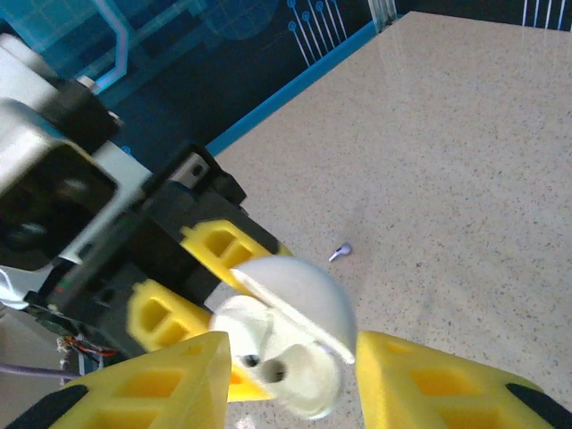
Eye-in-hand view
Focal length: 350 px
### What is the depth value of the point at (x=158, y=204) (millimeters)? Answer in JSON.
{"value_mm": 148}

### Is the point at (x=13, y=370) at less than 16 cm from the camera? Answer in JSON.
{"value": false}

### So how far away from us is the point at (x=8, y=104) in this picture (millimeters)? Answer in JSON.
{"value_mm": 97}

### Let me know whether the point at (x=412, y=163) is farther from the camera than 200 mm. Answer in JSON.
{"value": true}

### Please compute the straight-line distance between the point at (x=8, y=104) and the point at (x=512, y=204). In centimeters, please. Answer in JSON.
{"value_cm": 43.9}

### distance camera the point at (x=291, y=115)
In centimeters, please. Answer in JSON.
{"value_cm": 68.6}

